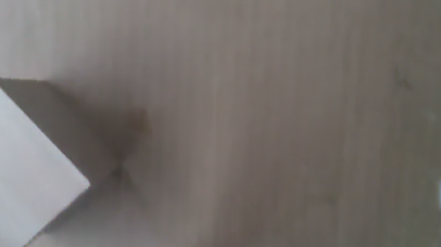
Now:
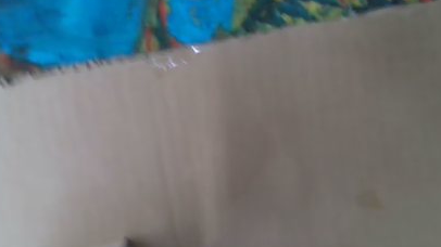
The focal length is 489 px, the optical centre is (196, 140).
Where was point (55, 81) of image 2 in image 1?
out of view
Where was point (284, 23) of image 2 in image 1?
out of view
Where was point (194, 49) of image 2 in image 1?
out of view
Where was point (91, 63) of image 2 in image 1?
out of view
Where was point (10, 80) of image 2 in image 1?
out of view
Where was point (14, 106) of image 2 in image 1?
out of view
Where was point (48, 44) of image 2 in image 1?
out of view
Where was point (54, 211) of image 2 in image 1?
out of view
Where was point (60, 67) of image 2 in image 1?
out of view
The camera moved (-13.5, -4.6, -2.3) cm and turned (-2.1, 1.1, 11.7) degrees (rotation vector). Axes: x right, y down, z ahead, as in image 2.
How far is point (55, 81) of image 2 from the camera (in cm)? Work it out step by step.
Same point in image 1: out of view, so can't triangulate
Depth by eye ≈ 27.2 cm
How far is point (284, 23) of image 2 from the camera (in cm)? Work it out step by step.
Same point in image 1: out of view, so can't triangulate
Depth by eye ≈ 27.0 cm
